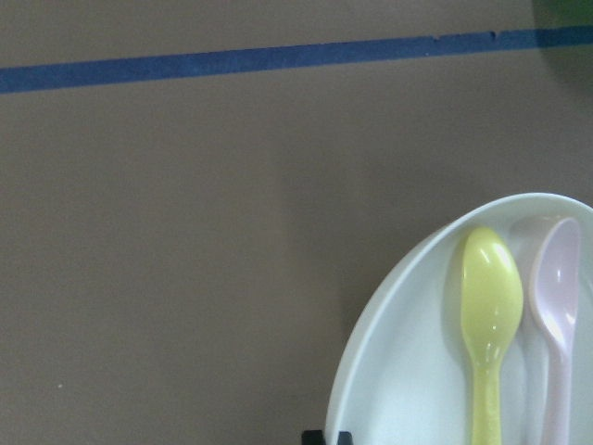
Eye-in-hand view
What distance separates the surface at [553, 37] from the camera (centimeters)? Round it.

22

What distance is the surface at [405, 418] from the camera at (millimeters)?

169

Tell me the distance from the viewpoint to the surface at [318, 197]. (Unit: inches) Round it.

8

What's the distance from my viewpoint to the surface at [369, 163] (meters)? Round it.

0.20

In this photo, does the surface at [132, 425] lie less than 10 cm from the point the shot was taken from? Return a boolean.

False

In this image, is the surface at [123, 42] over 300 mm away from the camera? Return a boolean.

False

